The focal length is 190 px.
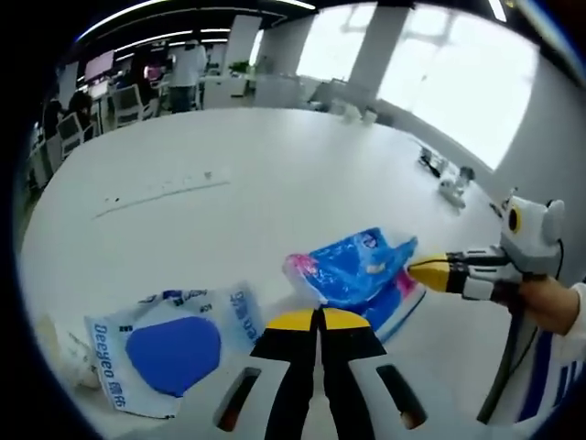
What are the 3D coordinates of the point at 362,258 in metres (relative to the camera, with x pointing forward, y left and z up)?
(0.178, -0.048, -0.030)

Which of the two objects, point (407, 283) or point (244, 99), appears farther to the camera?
point (244, 99)

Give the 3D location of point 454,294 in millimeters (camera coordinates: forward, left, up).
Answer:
(260, -252, -120)

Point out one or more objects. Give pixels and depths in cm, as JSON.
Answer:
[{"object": "blue snack bag", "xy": [352, 272], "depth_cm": 16.2}, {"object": "white table", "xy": [275, 173], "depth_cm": 37.2}, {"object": "white wipes pack", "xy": [169, 345], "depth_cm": 11.9}]

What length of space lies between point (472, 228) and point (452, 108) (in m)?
1.79

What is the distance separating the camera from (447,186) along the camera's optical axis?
0.55 meters

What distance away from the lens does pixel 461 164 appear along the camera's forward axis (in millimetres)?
1442

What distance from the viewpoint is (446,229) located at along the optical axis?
1.320 ft

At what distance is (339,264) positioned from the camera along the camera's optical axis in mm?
166

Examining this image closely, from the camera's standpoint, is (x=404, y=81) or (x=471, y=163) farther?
(x=404, y=81)

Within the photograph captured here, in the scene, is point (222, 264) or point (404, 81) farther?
point (404, 81)

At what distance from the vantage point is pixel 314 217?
308 mm

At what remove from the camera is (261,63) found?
3656 mm

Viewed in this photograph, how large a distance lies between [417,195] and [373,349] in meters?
0.52

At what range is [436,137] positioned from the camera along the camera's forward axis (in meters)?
1.59

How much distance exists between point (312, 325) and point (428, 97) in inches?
95.30

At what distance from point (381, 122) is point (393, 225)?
204.9 cm

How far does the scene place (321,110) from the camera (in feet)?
5.52
